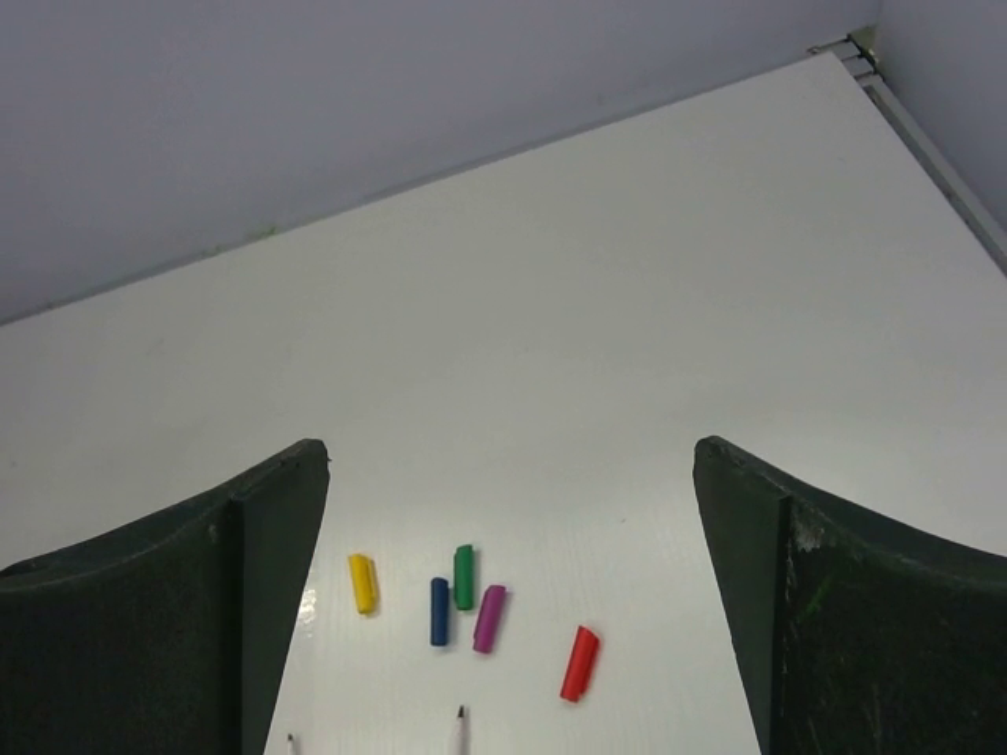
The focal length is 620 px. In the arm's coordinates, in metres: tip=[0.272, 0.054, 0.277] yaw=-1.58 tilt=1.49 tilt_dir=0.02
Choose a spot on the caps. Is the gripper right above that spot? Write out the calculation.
Caps: at (491, 618)
Going straight down, the gripper lands at: (644, 653)
Offset right in the picture: about -0.092 m
Offset up in the picture: about 0.024 m
Picture right, in the arm's axes = (cos(yaw), sin(yaw)) = (cos(-1.58), sin(-1.58)) = (-0.009, -1.000)
Picture up, in the arm's axes = (-sin(yaw), cos(yaw)) = (1.000, -0.009)
Move = offset right * picture right + offset up * picture up = -0.092 * (-0.009, -1.000) + 0.024 * (1.000, -0.009) = (0.025, 0.092) m
New position = tip + move = (0.272, 0.054) + (0.025, 0.092) = (0.297, 0.146) m
Length of the move = sqrt(0.025^2 + 0.092^2) = 0.095 m
Lined up (within 0.02 m)? 0.095 >= 0.02, so no
